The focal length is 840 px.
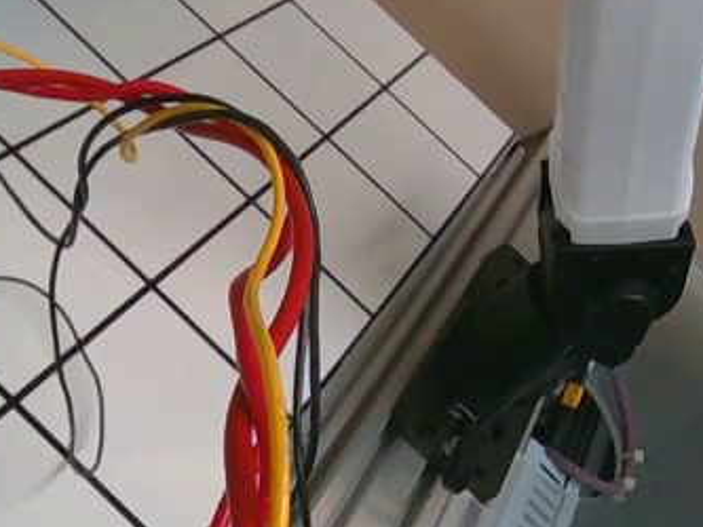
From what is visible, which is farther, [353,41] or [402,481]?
[353,41]

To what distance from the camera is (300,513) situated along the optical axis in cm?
38.7

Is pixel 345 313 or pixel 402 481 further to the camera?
pixel 345 313

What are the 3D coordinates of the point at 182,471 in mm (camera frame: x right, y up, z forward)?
(-76, -94, 367)

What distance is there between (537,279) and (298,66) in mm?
239

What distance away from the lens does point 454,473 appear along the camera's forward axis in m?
0.45

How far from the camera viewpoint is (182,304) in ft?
1.38

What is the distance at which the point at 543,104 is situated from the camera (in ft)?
2.54

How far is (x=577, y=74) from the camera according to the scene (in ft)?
1.12

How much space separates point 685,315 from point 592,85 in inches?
16.34

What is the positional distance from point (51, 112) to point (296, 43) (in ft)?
0.74

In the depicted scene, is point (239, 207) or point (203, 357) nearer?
point (203, 357)

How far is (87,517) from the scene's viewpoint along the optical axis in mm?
329

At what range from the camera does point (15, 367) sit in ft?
1.14

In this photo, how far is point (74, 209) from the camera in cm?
40.3

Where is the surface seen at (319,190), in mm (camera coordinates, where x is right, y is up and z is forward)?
(-21, 46, 533)

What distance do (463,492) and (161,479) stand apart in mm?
176
